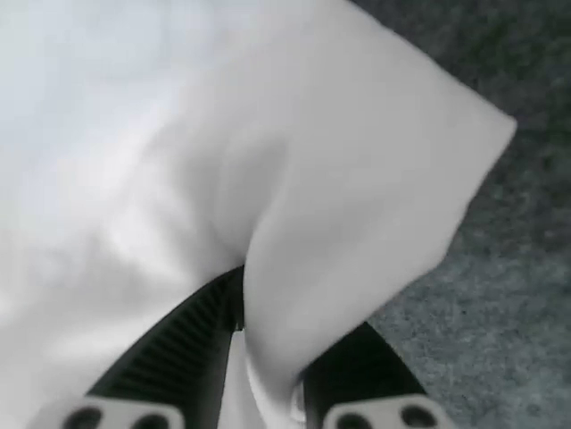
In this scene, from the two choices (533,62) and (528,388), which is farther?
(528,388)

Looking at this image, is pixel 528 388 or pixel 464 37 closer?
pixel 464 37

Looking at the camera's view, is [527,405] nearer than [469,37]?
No

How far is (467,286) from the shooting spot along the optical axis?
0.12m

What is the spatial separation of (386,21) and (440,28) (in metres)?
0.01

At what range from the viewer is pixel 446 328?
0.12 metres

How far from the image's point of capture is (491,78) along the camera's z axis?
96mm

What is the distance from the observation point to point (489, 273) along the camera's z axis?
0.375ft

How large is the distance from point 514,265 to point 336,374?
5.8 centimetres

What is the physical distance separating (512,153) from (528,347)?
0.201 feet

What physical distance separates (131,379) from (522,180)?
0.11 metres

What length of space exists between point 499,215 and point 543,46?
4.2 cm

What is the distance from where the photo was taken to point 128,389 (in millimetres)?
100

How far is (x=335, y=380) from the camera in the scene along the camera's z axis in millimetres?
105

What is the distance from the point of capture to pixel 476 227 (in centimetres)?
11.0

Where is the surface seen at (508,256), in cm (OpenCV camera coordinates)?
(5.9, 1.2, 11.2)

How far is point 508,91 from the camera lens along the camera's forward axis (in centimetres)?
9.7

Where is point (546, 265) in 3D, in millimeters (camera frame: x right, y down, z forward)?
(70, 14, 112)

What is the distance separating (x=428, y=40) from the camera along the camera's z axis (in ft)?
0.31

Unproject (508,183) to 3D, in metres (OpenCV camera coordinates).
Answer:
(0.055, -0.008, 0.105)

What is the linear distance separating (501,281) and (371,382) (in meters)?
0.05
